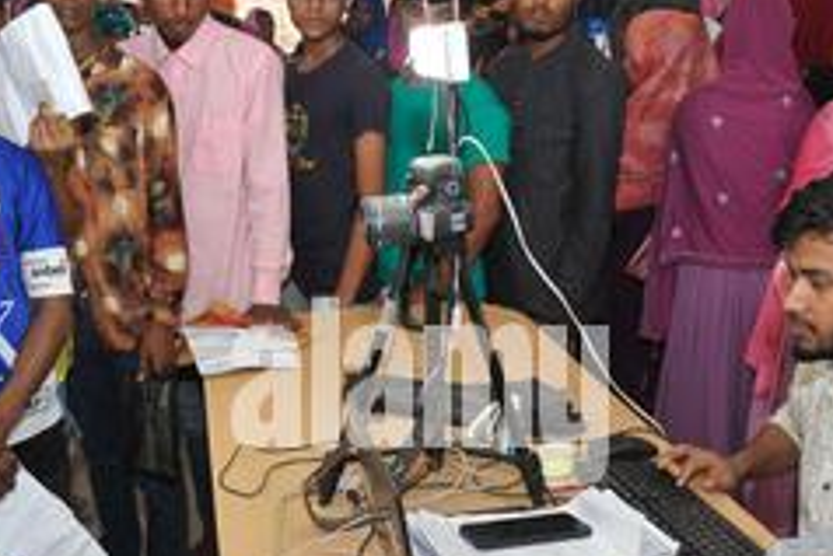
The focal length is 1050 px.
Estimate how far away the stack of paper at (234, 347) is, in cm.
208.6
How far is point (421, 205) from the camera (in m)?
1.545
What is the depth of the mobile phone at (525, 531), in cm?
128.9
